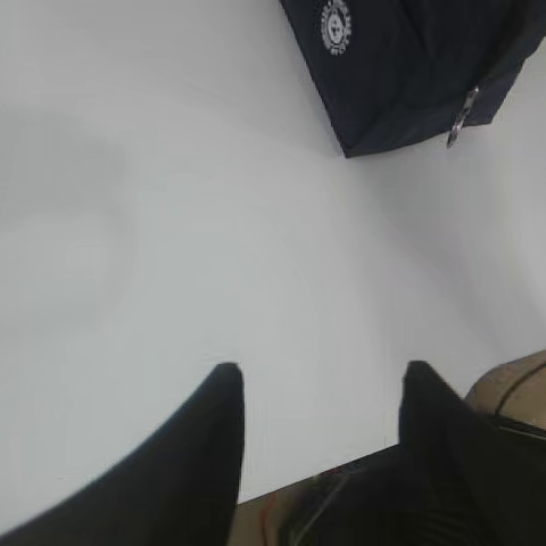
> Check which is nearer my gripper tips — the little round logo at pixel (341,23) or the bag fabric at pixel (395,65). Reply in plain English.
It would be the bag fabric.
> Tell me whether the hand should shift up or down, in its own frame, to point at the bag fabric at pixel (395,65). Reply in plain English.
It's up in the gripper's frame.
